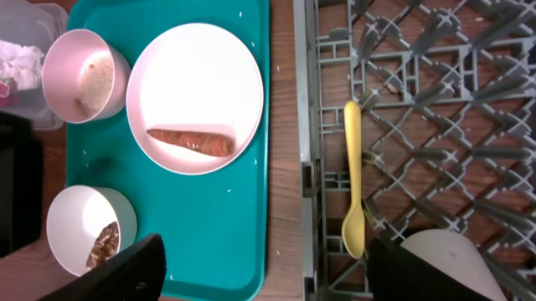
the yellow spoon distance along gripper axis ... 5.6 in
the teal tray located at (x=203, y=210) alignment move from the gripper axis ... left by 3.2 in, down by 5.9 in
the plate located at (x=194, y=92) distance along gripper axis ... 11.0 in
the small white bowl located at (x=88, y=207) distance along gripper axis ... 9.4 in
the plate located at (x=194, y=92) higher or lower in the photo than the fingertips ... higher
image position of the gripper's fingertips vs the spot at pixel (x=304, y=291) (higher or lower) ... higher
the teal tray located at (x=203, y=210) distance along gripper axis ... 8.5 in
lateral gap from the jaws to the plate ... left by 3.7 in
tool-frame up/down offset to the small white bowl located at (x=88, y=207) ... down by 6.4 in
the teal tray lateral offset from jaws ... left by 3.2 in
